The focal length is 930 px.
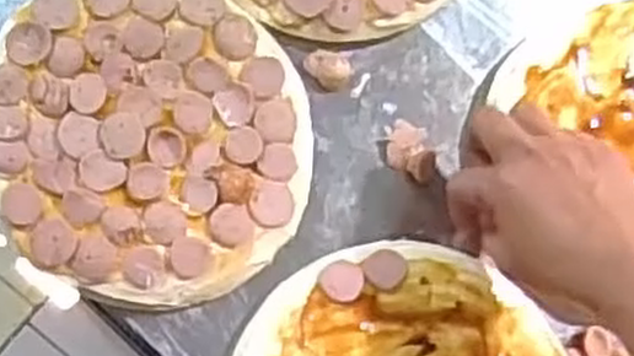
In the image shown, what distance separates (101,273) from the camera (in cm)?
52.4

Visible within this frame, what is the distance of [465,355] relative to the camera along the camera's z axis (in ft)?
1.86

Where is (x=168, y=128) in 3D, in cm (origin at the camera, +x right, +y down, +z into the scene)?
(-8.9, -3.0, 55.6)

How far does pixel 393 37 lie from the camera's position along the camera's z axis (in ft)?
2.02

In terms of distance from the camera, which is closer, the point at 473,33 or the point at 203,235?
the point at 203,235

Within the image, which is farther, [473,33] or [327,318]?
[473,33]

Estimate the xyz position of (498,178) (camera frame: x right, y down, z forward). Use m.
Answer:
(0.095, 0.001, 0.528)

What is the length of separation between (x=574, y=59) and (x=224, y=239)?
255 millimetres

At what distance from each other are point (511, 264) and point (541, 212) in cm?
3.6

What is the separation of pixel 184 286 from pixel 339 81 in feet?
0.56

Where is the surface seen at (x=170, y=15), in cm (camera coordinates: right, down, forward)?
(-9.0, -10.0, 56.9)

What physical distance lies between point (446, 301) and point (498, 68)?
160 mm

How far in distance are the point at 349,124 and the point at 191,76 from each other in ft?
0.35

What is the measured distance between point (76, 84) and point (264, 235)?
14.4cm

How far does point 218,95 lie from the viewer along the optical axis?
0.57m

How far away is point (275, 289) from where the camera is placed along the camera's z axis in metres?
0.56

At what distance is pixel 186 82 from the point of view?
1.860ft

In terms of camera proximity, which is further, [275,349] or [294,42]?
[294,42]

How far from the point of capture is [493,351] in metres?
0.57

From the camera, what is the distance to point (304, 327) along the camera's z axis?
21.70 inches

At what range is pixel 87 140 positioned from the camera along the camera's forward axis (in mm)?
539
